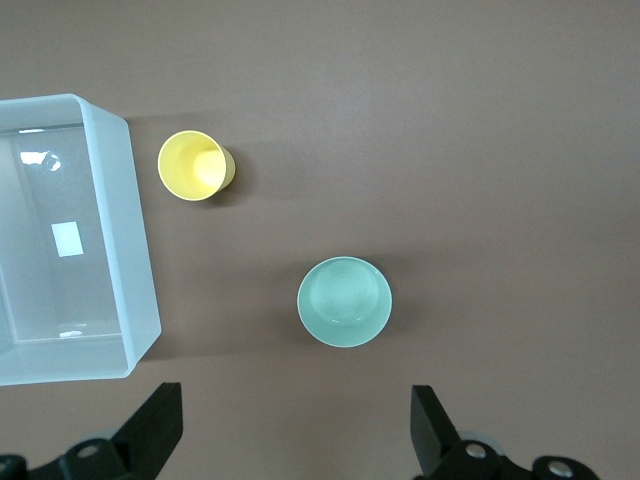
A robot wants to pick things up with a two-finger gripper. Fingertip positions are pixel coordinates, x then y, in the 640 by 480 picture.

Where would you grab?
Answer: [[194, 126], [201, 204]]

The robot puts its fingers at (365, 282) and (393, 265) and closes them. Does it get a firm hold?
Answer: Yes

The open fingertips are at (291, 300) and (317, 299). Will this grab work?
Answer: Yes

